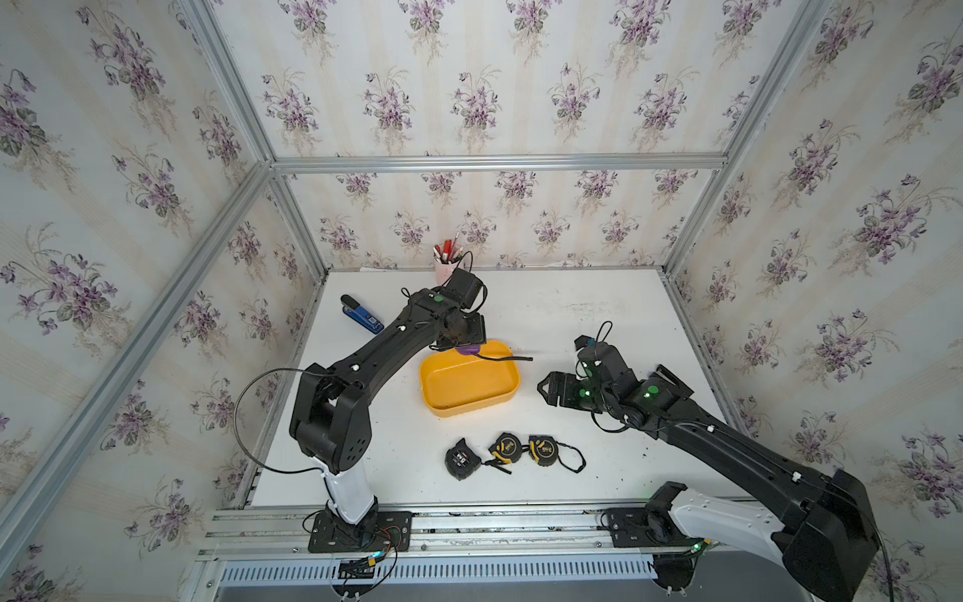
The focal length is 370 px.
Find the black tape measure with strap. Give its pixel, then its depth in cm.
(461, 462), 80.0 cm
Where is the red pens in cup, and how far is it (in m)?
(449, 254), 1.140 m
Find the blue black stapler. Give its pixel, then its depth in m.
(351, 308), 1.068 m
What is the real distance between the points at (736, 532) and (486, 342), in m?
0.513
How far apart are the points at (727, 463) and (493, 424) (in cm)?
52.1
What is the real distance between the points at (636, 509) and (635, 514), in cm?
1.2
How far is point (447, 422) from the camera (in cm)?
89.6
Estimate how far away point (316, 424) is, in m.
0.486
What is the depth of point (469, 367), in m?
0.992
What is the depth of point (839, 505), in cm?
44.2
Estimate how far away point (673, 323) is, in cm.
111.2
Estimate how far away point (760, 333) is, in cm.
90.0
